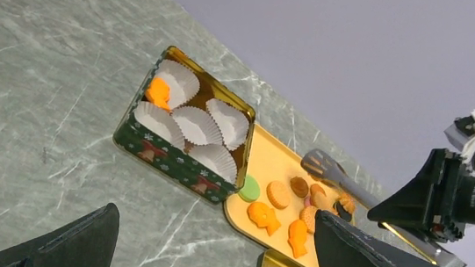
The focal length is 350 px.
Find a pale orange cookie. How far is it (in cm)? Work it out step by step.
Location: (277, 192)
Edges: (272, 182), (285, 207)
Apparent size = √((285 − 272)² + (207 − 182)²) = 28 px
Physical size ≈ 4.7 cm
Distance = focal length × physical size ÷ apparent size = 350 × 4.7 ÷ 28 = 58.8 cm
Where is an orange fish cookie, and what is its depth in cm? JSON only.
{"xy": [262, 214], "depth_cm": 51.0}
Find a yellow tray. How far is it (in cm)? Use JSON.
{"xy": [274, 162], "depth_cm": 61.6}
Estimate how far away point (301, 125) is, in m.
0.757
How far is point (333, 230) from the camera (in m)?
0.123
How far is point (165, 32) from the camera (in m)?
0.585
